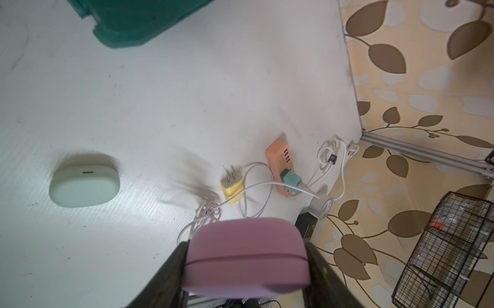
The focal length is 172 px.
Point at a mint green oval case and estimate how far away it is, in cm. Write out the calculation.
Position in the image: (83, 183)
Edges: (83, 165), (85, 206)
Size in the image = √((85 - 83)² + (206 - 165)²) = 41 px
Actual size ≈ 4.4 cm
Depth = focal length × actual size / size in the image = 172 × 4.4 / 41 = 18.5 cm
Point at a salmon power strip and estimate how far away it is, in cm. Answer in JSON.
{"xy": [277, 157], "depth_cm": 37.8}
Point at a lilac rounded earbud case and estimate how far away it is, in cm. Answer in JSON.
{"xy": [246, 255], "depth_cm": 7.3}
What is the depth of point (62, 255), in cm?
21.5
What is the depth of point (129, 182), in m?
0.23
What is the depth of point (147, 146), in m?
0.23
